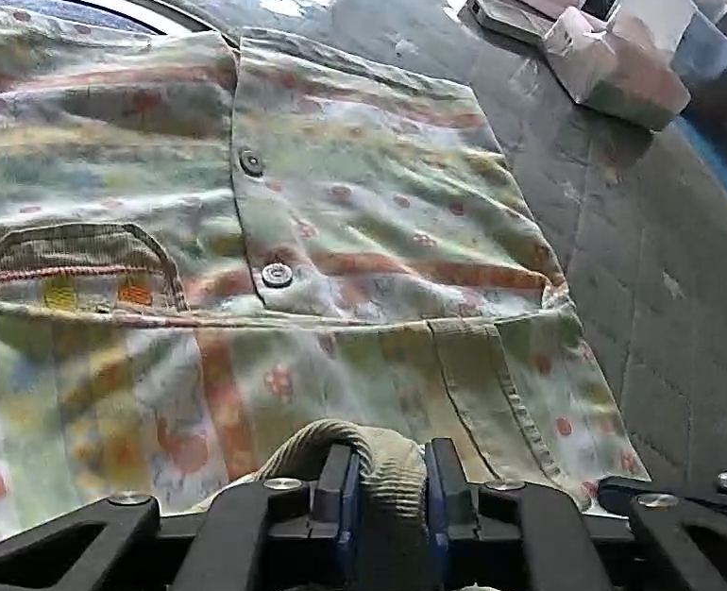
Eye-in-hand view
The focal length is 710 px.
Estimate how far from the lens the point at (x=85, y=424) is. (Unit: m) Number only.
0.205
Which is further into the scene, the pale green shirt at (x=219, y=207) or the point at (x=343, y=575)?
pale green shirt at (x=219, y=207)
